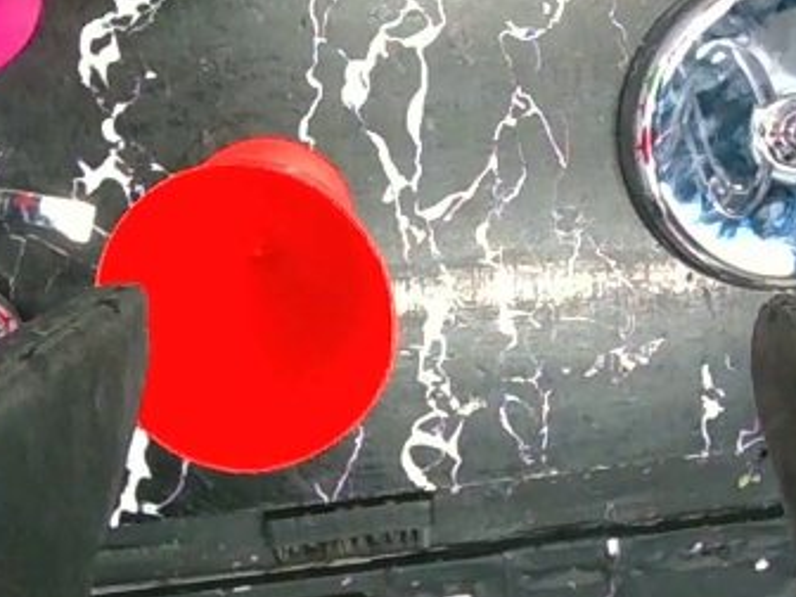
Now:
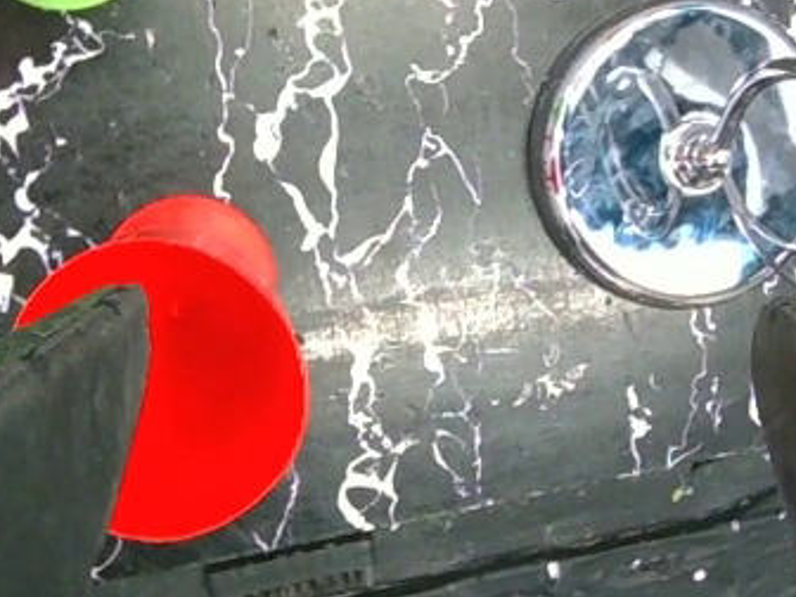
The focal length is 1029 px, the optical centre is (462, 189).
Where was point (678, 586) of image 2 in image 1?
[739, 573]
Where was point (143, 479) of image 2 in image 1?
[224, 408]
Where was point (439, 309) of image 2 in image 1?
[516, 271]
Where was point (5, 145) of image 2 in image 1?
[96, 74]
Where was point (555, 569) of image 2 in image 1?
[614, 546]
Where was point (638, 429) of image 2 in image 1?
[710, 410]
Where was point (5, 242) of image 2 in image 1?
[90, 172]
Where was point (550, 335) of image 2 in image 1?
[627, 306]
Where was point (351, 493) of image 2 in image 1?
[415, 451]
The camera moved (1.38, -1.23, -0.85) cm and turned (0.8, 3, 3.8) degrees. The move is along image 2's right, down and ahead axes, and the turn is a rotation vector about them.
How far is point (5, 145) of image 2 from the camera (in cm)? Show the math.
Same point in image 1: (96, 74)
Lens distortion: small
Without the rotation = (96, 74) rotated by (-0.8, -3, -3.8) degrees = (28, 113)
Shift in y = 113 - 145 = -32 px
Pixels from centre = 113 - 189 = -76 px
Depth = (focal length × move down - pixels from centre × move ahead) / shift = (1029 × (-1.23) - (-76) × (-0.85)) / (-32) = (-1265.67 - 64.6) / (-32) = -1330.27 / (-32) = 41.6 cm
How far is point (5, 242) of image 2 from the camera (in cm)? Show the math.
Same point in image 1: (90, 172)
Lens distortion: small
Without the rotation = (90, 172) rotated by (-0.8, -3, -3.8) degrees = (28, 213)
Shift in y = 213 - 242 = -29 px
Pixels from centre = 213 - 189 = 24 px
Depth = (focal length × move down - pixels from centre × move ahead) / shift = (1029 × (-1.23) - 24 × (-0.85)) / (-29) = (-1265.67 - (-20.4)) / (-29) = -1245.27 / (-29) = 42.9 cm
